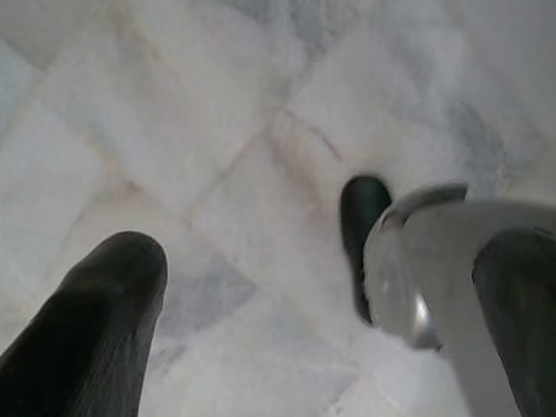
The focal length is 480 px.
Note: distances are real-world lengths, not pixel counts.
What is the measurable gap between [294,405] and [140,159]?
1.237 ft

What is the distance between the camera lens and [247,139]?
598 millimetres

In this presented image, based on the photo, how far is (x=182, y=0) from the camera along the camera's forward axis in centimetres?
59.3

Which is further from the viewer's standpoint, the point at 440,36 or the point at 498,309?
the point at 440,36

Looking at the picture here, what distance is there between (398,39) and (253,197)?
0.25m

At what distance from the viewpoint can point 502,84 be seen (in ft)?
1.88

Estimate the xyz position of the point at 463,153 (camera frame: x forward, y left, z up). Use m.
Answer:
(0.581, -0.223, 0.065)

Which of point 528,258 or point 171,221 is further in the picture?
point 171,221

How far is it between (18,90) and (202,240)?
0.29m

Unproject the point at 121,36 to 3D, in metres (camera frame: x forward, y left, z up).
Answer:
(0.601, 0.189, 0.207)

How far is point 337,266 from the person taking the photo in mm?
600

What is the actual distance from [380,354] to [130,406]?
58.5 cm

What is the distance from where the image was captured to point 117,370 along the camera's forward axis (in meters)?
0.07

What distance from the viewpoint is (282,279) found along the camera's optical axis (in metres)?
0.60

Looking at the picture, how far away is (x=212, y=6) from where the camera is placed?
591 mm

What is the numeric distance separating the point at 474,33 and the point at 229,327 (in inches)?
18.19

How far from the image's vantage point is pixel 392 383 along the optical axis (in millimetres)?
623

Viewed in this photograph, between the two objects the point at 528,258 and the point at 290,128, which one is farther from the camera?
the point at 290,128

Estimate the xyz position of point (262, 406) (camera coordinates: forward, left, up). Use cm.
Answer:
(63.4, 2.0, -26.6)

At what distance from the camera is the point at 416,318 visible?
0.25 metres

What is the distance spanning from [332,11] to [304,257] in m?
0.29
